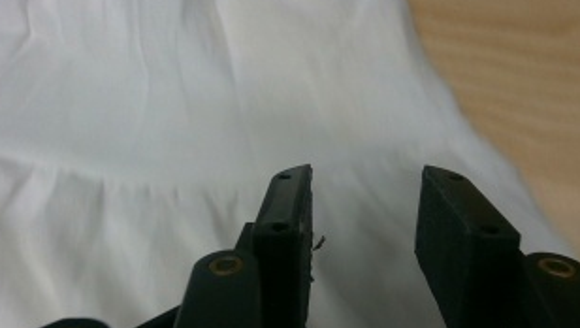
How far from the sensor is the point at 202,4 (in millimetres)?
200

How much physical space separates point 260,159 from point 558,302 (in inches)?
4.86

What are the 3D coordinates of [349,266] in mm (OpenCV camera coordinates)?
(20, 35, 136)

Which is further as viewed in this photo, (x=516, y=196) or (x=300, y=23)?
(x=300, y=23)

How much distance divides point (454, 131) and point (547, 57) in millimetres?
55

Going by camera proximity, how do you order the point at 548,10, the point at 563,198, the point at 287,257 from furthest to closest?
the point at 548,10
the point at 563,198
the point at 287,257

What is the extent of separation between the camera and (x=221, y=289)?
0.219ft

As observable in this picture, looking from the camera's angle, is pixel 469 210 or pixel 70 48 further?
pixel 70 48

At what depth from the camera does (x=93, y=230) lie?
166 mm

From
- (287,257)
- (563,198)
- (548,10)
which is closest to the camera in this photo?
(287,257)

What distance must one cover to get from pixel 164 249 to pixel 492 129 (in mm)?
135

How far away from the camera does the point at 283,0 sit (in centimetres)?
19.3

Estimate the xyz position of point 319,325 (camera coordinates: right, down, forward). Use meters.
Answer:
(0.009, 0.048, 0.120)

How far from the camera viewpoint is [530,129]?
15.4 cm

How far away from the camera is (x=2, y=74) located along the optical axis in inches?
8.07

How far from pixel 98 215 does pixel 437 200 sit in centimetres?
13.5

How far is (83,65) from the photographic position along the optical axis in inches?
7.85

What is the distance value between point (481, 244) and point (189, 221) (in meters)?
0.116

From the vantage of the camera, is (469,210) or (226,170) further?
(226,170)

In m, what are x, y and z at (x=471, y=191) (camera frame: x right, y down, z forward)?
(0.040, 0.006, 0.088)

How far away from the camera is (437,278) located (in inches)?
3.47

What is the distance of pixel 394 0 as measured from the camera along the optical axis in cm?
18.8

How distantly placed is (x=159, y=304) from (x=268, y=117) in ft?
0.270
